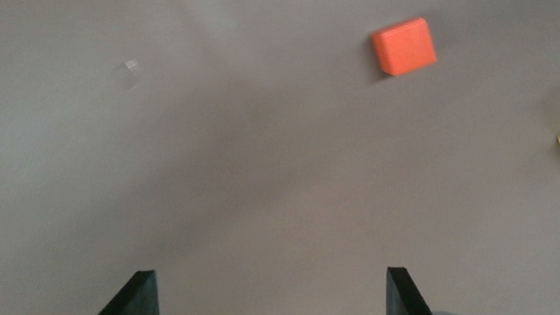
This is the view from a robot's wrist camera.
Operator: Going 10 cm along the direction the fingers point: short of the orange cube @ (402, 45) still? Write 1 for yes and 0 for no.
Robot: 1
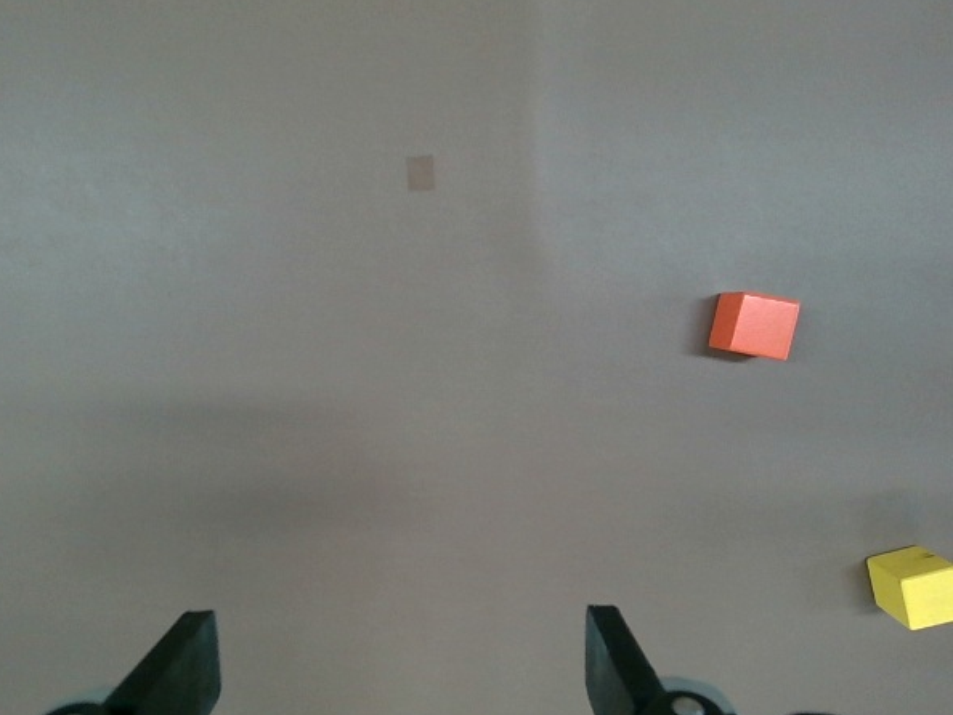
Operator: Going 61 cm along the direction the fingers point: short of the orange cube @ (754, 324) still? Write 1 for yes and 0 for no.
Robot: 0
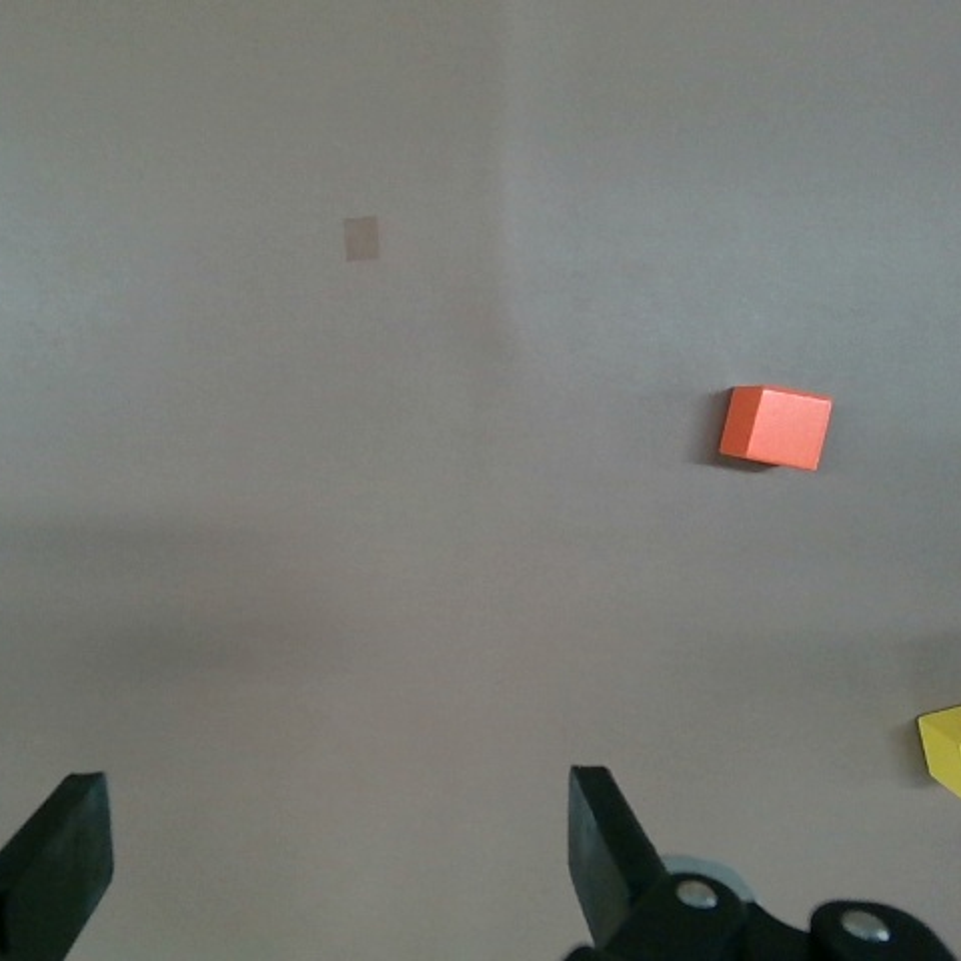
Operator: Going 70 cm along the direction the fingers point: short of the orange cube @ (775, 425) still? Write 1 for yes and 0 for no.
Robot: 0
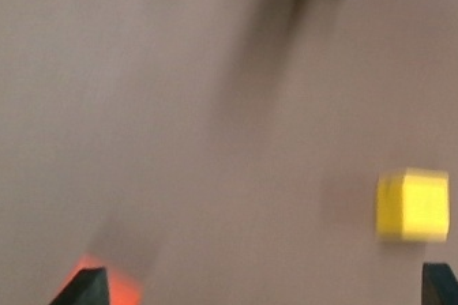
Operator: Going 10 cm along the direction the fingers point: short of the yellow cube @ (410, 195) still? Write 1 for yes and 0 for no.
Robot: 1
